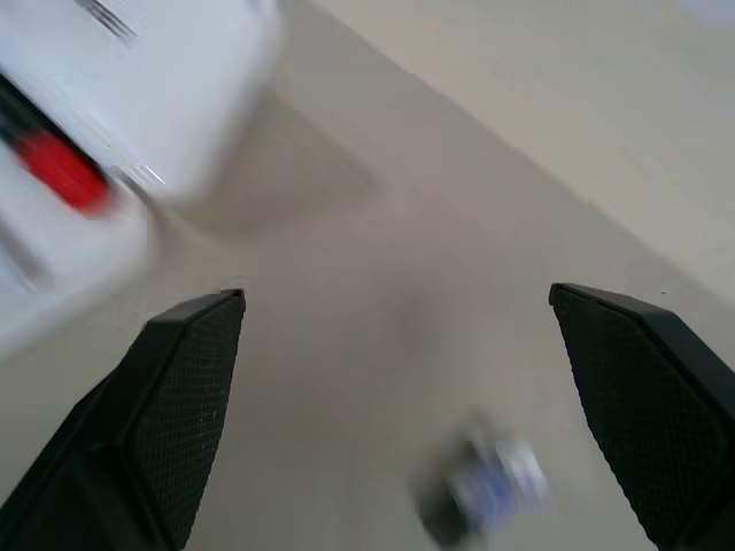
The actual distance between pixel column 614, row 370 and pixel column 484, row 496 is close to 94 mm.
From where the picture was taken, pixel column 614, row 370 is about 76 mm away.
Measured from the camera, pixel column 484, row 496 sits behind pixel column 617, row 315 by 74 mm.
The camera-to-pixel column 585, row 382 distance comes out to 86 mm.
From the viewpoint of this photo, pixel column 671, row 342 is 67 mm away.
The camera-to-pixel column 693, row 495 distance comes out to 60 mm.
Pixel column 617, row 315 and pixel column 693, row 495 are 28 mm apart.
